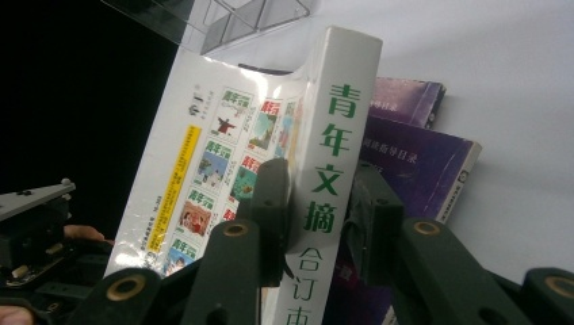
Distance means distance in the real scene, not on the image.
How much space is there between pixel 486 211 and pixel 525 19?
0.285 ft

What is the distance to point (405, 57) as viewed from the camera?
6.67 inches

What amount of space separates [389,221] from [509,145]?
0.280 feet

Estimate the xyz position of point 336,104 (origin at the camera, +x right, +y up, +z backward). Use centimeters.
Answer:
(1.4, 1.7, -8.4)

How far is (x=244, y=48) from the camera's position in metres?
0.324

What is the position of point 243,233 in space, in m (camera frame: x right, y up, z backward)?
(-0.010, -0.017, -0.070)

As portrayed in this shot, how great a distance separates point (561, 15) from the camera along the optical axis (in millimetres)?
120

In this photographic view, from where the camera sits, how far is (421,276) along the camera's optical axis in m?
0.060

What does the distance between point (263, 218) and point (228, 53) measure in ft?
1.048

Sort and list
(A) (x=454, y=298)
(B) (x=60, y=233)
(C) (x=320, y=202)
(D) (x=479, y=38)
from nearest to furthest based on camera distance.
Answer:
(A) (x=454, y=298)
(C) (x=320, y=202)
(D) (x=479, y=38)
(B) (x=60, y=233)

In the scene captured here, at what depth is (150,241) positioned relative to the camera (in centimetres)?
20.2

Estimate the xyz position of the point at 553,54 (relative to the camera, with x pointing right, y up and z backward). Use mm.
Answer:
(108, 44, -119)

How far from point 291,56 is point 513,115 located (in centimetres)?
17.3

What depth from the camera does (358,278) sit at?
0.419ft

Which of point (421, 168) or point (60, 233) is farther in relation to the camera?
point (60, 233)

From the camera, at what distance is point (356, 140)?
85mm

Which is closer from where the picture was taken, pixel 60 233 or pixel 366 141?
pixel 366 141

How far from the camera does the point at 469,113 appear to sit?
0.136 metres

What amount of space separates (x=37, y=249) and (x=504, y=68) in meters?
0.322

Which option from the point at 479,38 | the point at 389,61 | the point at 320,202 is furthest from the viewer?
the point at 389,61

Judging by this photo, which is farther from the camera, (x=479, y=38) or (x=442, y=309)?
(x=479, y=38)

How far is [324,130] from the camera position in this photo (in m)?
0.085

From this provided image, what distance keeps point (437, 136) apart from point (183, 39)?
39.0 centimetres
